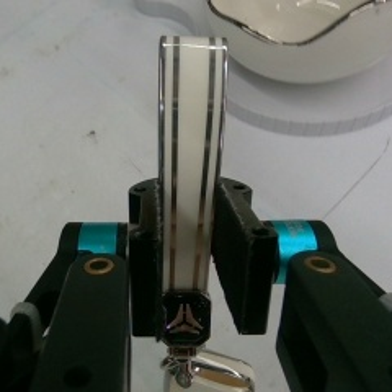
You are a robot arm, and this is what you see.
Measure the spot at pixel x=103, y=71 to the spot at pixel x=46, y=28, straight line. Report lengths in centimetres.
9.6
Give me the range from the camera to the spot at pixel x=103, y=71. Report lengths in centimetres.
30.5
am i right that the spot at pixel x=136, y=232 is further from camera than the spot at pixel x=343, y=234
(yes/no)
no
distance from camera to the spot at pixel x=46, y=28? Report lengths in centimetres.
33.8
